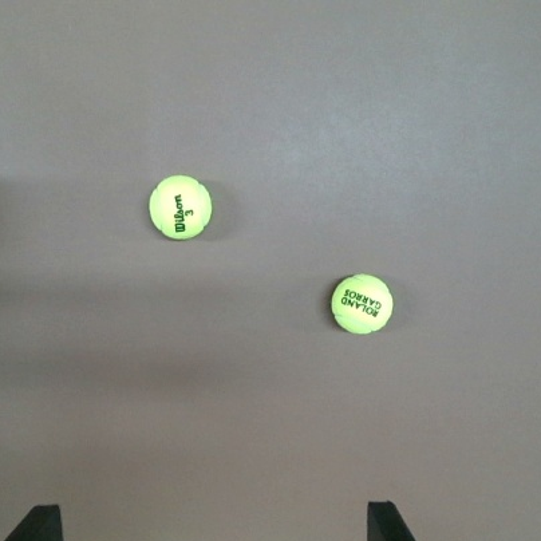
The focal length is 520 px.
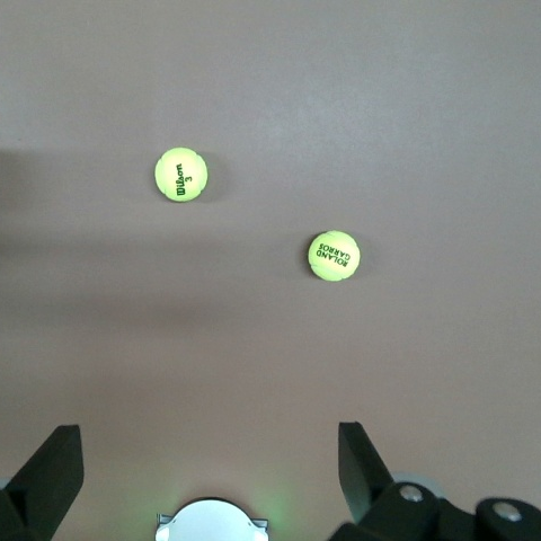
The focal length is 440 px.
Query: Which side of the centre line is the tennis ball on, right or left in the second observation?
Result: left
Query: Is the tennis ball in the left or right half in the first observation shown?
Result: left
